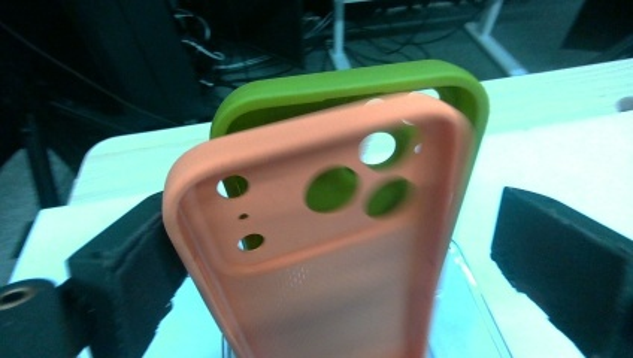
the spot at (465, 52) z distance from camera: 1592 millimetres
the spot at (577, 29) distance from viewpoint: 1275 millimetres
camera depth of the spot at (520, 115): 320 millimetres
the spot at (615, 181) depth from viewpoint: 242 millimetres
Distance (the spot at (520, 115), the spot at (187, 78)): 1083 millimetres
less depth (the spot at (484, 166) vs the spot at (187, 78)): the spot at (484, 166)
